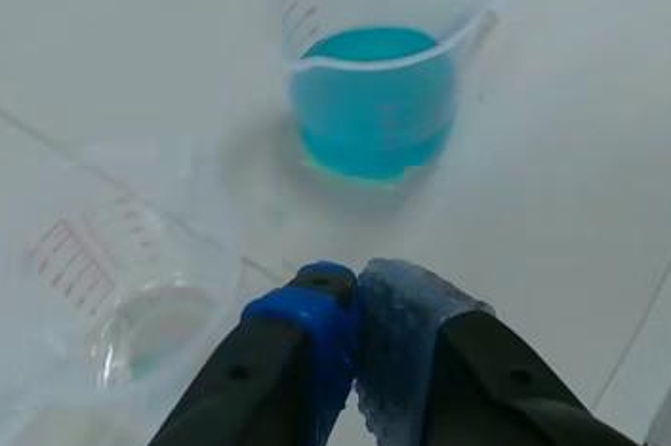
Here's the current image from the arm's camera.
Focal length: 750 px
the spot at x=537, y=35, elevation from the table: 0 millimetres
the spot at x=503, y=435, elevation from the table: 213 millimetres
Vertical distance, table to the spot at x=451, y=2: 48 millimetres
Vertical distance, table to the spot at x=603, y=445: 220 millimetres
